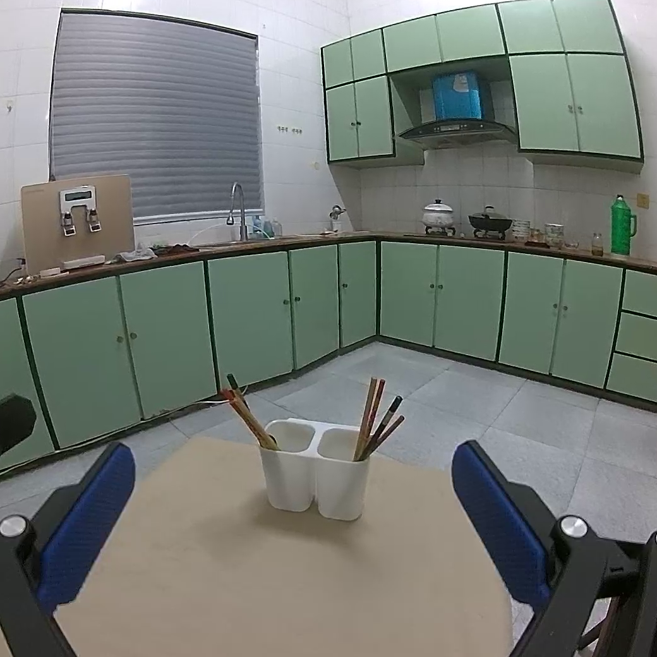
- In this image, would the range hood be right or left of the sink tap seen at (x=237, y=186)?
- right
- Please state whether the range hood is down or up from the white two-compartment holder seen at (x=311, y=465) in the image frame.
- up
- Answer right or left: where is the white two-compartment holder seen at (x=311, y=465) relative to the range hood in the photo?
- left
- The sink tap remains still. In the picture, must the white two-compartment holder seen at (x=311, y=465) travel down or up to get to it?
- up
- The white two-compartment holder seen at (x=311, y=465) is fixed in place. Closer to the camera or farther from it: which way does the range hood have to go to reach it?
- closer
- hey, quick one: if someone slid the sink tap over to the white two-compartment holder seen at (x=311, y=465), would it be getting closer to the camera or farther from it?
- closer
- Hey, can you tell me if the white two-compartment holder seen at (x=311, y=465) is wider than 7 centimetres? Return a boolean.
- true
